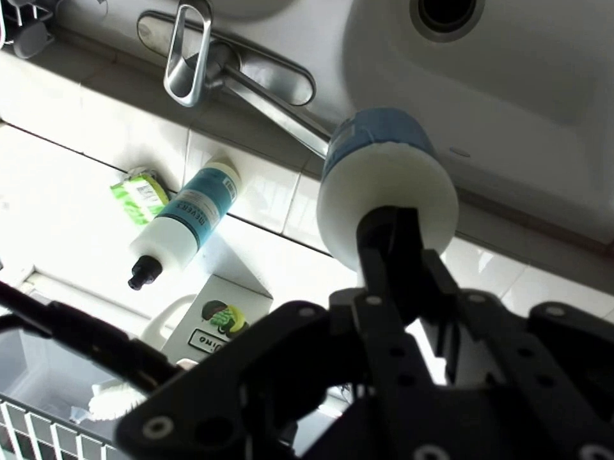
What's the camera's distance to the bottle seen at (x=385, y=186)? [metres] Its depth is about 0.187 meters.
What's the range from the camera to the sink seen at (x=537, y=69)? [metres] 0.755 meters or so.
From where this photo was taken, how far away is the surface at (x=197, y=178)? [metres] Estimated at 0.580 meters.
Give the 3D distance separating the bottle seen at (x=385, y=186) and the sink seen at (x=537, y=69). [metres] Roughly 0.704 meters.
Guess how far the surface at (x=590, y=171) is from the lens. [metres] Close to 0.605 meters.
Distance to the surface at (x=196, y=199) exceeds distance to the surface at (x=432, y=252) by how much? [metres] About 0.385 meters further away.
Would you say the surface at (x=472, y=351) or the surface at (x=609, y=277) is farther from the camera? The surface at (x=609, y=277) is farther.
Find the distance between the surface at (x=124, y=205) and the camera. [metres] Somewhere near 0.676 meters.
